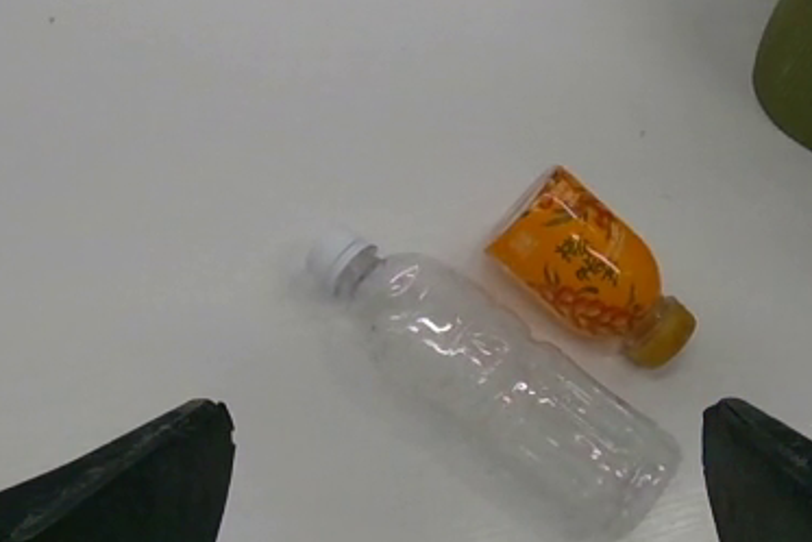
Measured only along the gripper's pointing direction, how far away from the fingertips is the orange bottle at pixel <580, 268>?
The orange bottle at pixel <580, 268>: 21.5 cm.
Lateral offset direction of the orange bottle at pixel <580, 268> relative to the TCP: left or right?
The orange bottle at pixel <580, 268>? right.
